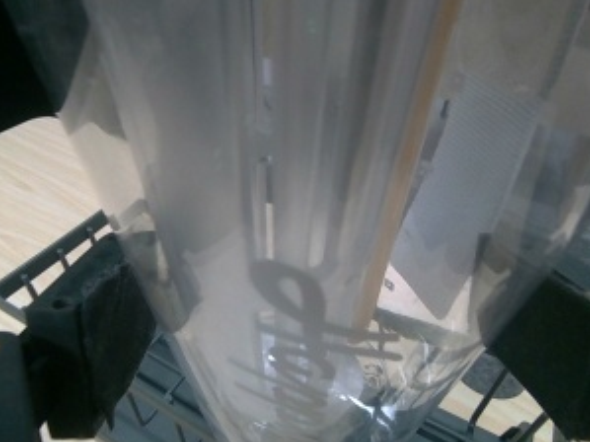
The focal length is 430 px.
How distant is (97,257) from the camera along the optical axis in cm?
7.6

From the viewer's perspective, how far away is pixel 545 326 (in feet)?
0.252

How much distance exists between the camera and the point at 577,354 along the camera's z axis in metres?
0.070

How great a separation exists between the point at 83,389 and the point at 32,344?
0.010m

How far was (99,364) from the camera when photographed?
0.220ft

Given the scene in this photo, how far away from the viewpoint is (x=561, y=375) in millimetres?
73

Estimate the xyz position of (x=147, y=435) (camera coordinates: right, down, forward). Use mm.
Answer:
(-80, 116, 227)

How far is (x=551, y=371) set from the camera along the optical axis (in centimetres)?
7.6

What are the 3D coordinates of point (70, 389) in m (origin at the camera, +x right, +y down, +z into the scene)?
(-0.035, 0.026, 0.064)

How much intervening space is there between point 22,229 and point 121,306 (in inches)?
13.98

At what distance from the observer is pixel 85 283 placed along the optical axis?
6.8 centimetres

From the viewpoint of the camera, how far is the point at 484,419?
25.9 cm

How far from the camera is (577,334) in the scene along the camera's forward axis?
2.78 inches

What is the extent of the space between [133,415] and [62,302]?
20.4 centimetres

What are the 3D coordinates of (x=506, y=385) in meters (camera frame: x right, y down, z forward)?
(0.134, 0.105, 0.278)
